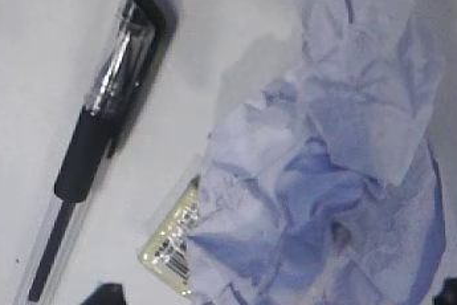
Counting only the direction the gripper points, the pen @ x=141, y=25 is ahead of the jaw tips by 0.08 m.
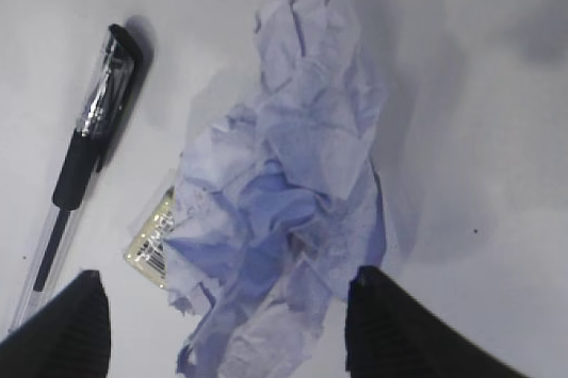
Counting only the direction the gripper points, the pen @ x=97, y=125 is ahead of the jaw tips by 0.07 m.
